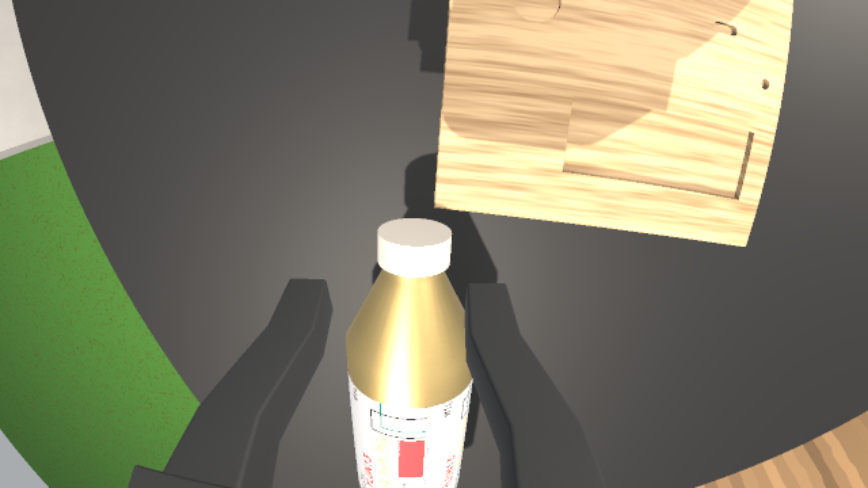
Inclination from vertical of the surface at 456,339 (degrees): 28
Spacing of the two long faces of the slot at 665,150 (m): 0.030
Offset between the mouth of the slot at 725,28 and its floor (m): 0.005
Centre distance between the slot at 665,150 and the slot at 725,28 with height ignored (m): 0.057
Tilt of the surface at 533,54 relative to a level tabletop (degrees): 0
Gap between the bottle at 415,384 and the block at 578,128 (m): 0.009
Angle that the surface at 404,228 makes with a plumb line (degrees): 0
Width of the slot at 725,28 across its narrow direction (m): 0.004
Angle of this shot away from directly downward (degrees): 25
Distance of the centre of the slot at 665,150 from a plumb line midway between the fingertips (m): 0.098
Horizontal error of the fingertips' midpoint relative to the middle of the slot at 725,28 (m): 0.142
